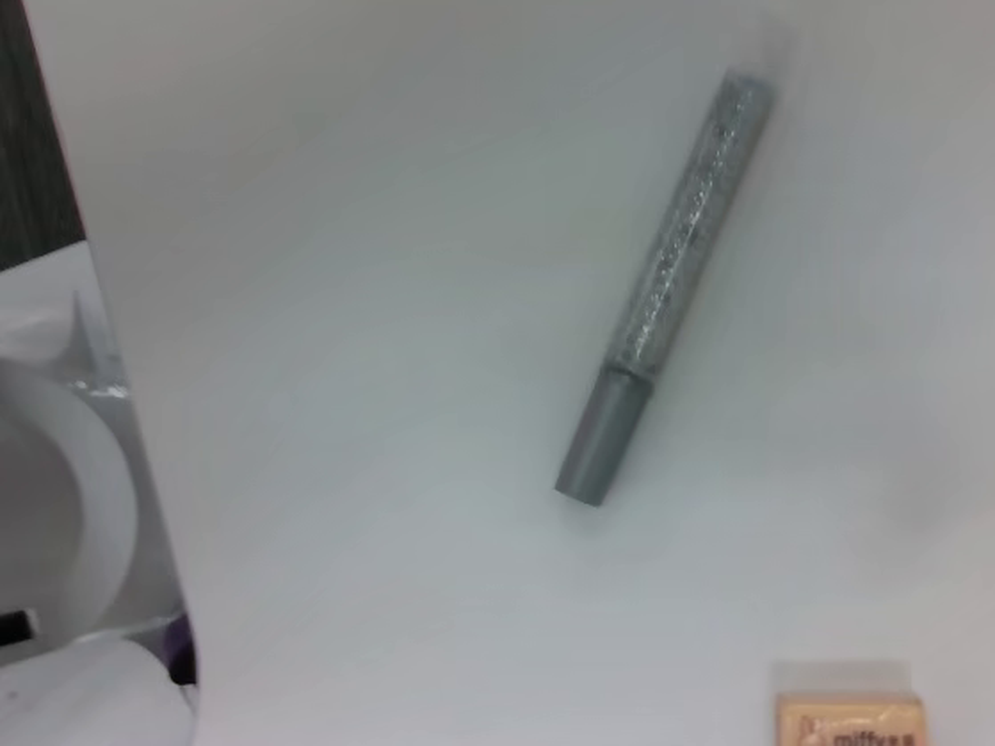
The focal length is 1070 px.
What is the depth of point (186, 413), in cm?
27.2
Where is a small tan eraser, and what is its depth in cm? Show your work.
Pixel: (808, 718)
Endpoints: (776, 719), (924, 719)
Apparent size = 924 − 776 = 148 px
Physical size ≈ 3.3 cm
Depth = focal length × physical size ÷ apparent size = 1070 × 3.3 ÷ 148 = 23.9 cm
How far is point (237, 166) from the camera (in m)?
0.281
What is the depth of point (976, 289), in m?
0.262
